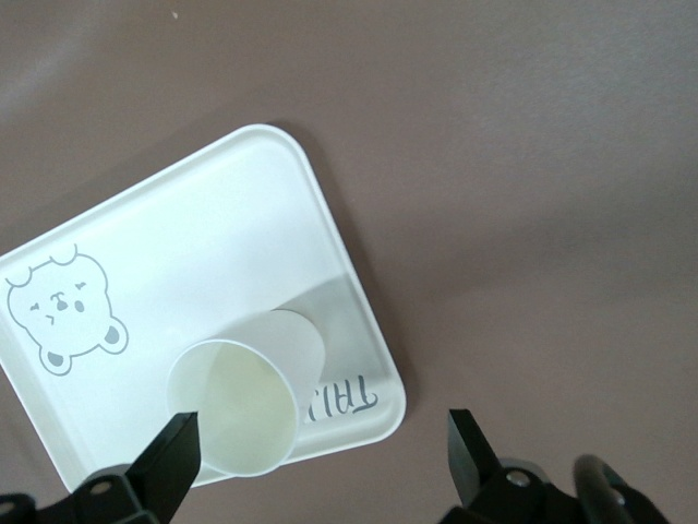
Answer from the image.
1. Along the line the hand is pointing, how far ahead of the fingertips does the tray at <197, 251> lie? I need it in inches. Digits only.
5.4
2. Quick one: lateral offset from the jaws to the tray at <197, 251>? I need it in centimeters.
9.4 to the left
